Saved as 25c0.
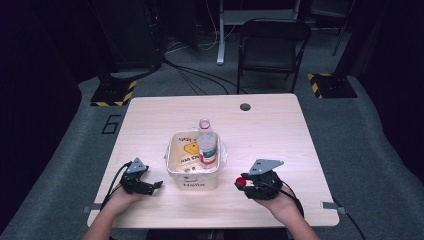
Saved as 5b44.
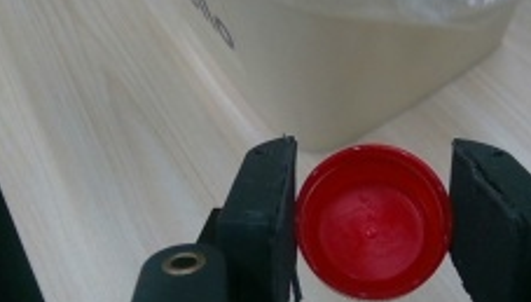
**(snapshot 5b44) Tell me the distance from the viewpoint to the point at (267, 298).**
The distance between the lens and the point at (267, 298) is 7.6 centimeters.

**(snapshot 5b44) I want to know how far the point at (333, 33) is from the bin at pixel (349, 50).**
Between the point at (333, 33) and the bin at pixel (349, 50), the distance is 1.2 centimeters.

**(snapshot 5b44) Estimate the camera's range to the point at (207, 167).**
The camera is separated from the point at (207, 167) by 24.0 centimeters.

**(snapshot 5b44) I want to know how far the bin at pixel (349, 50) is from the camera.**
The bin at pixel (349, 50) sits 17.4 centimeters from the camera.

